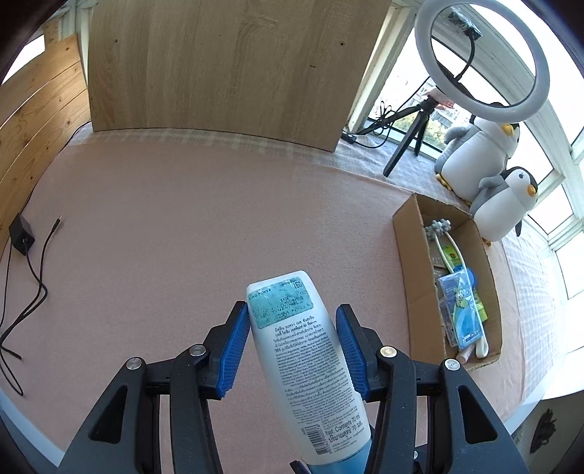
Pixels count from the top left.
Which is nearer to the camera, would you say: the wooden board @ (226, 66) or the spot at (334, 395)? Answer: Going with the spot at (334, 395).
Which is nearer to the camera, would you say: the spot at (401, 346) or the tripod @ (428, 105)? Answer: Going with the spot at (401, 346).
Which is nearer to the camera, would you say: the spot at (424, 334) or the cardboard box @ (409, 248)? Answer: Going with the spot at (424, 334).
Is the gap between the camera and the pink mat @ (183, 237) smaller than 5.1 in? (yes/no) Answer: No.
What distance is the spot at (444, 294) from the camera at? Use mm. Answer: Close to 254 mm.
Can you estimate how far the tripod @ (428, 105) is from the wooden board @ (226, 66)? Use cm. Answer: 37.8 cm
